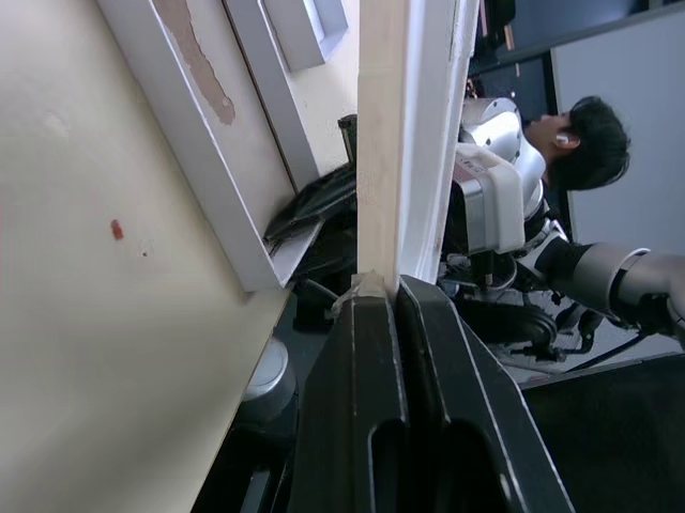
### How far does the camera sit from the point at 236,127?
Around 19.6 centimetres

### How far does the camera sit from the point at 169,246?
Around 14.7 centimetres

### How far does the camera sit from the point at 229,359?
Around 17.0 centimetres

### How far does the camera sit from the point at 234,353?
Around 17.3 centimetres

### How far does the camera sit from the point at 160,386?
Around 13.9 centimetres

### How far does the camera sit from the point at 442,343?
Around 6.6 centimetres

